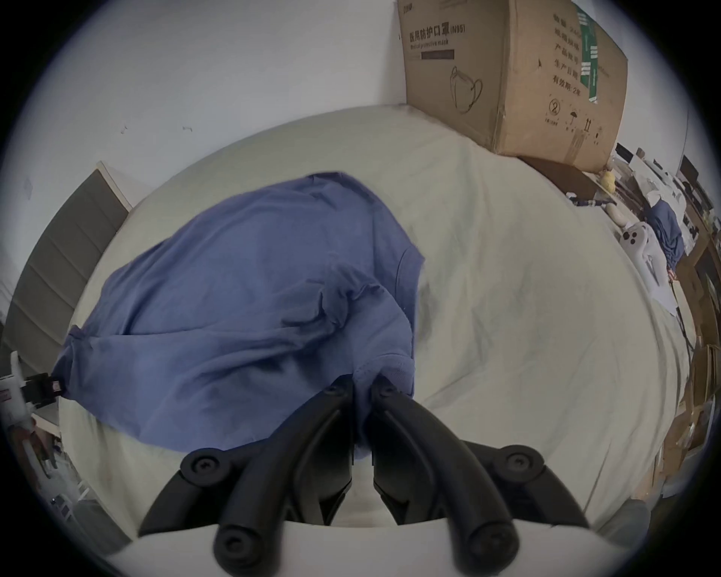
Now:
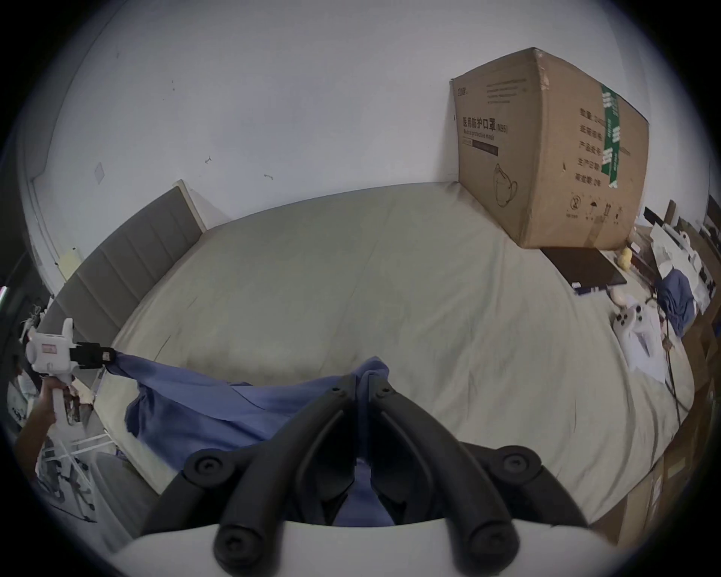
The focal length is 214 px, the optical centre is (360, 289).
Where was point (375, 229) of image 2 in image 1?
[305, 147]
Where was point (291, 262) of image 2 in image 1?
[202, 204]
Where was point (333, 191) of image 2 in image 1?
[261, 130]
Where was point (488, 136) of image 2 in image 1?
[441, 42]
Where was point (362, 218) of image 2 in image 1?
[291, 141]
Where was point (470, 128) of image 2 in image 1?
[418, 41]
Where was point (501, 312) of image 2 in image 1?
[494, 214]
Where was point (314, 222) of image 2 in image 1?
[234, 159]
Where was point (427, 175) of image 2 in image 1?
[370, 99]
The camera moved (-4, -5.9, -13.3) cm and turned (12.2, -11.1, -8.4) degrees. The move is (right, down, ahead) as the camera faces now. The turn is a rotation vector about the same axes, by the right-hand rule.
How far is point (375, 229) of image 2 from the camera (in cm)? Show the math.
In image 1: (305, 147)
Lens distortion: too large to triangulate
Estimated depth ≈ 60.1 cm
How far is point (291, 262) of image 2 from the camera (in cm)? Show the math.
In image 1: (202, 204)
Lens distortion: too large to triangulate
Estimated depth ≈ 55.6 cm
